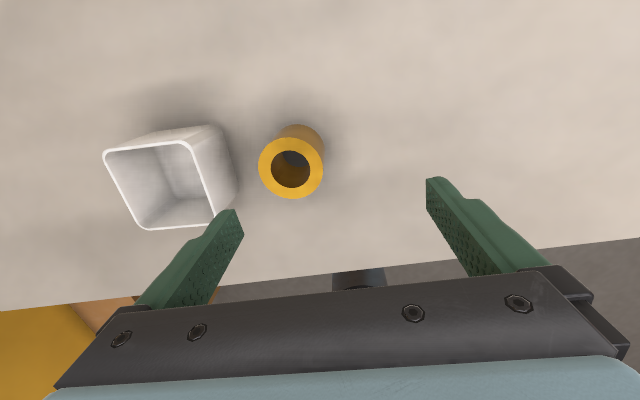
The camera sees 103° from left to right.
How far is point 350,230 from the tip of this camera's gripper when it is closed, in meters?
0.142

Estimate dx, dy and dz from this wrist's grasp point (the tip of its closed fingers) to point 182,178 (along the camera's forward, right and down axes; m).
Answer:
(0.114, -0.147, -0.027)

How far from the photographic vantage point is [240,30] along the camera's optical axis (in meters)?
0.206

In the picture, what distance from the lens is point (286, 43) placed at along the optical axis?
20.9 cm

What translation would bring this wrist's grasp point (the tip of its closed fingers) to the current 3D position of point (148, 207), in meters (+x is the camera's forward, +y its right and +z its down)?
(0.082, -0.161, 0.002)

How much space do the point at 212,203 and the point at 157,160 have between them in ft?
0.303

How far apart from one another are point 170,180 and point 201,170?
93 mm

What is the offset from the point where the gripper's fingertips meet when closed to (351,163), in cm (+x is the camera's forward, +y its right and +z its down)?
(10.0, 2.6, -4.1)

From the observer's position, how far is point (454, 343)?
4.8 cm

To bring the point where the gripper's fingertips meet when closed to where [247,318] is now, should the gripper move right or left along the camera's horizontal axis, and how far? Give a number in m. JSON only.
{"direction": "left", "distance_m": 0.022}

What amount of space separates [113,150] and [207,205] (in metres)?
0.085

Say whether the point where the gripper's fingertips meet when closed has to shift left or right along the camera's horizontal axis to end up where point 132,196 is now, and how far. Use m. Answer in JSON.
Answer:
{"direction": "left", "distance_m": 0.164}

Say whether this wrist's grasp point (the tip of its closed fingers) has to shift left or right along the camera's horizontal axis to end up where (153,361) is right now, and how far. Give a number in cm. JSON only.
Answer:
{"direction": "left", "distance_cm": 4.2}

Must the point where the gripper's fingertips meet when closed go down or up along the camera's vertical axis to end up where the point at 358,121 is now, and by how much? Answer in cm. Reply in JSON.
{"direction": "up", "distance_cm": 7.6}

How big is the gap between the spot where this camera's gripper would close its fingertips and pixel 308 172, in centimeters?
8.2

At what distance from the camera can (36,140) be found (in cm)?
25.8

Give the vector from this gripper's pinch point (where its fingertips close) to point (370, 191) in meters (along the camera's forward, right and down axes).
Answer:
(0.113, 0.047, -0.014)

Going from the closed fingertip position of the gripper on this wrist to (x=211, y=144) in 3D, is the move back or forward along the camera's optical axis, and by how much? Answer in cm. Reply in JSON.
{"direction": "forward", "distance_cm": 6.4}

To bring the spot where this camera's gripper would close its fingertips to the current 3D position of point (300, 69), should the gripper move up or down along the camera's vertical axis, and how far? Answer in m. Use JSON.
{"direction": "up", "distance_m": 0.115}

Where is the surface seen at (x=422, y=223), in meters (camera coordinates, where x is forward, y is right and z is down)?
(0.280, 0.111, 0.026)
